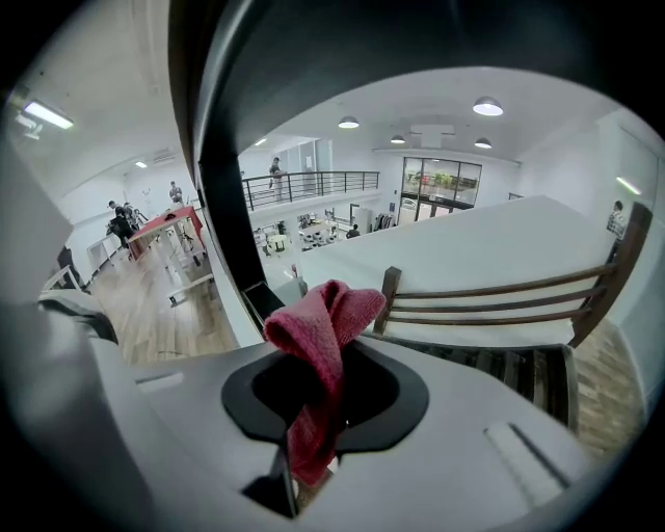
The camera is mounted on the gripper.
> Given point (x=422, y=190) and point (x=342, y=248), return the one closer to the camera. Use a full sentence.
Of point (x=422, y=190) and point (x=342, y=248), the shallower in depth is point (x=342, y=248).
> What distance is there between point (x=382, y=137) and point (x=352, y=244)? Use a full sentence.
The distance of point (x=382, y=137) from point (x=352, y=244) is about 609cm.
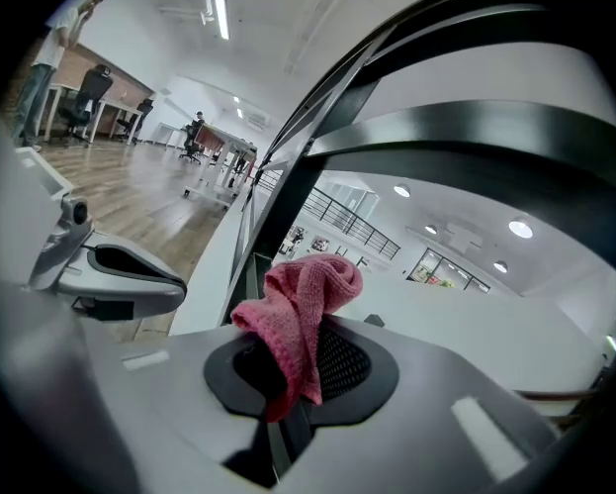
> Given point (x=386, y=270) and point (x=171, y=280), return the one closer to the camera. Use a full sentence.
Of point (x=386, y=270) and point (x=171, y=280), the shallower in depth is point (x=171, y=280).
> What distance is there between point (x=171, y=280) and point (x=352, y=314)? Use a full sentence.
The distance of point (x=171, y=280) from point (x=352, y=314) is about 179cm.
